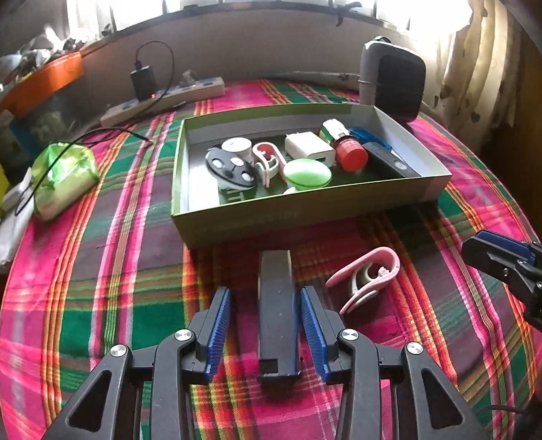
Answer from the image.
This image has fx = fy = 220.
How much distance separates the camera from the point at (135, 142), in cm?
26.2 centimeters
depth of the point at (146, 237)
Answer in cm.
15.2 centimeters
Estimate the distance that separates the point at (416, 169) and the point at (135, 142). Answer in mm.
364 millimeters
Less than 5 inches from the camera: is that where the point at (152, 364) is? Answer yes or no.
yes
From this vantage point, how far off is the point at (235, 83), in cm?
42.5 centimeters
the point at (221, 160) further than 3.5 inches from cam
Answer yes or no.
yes
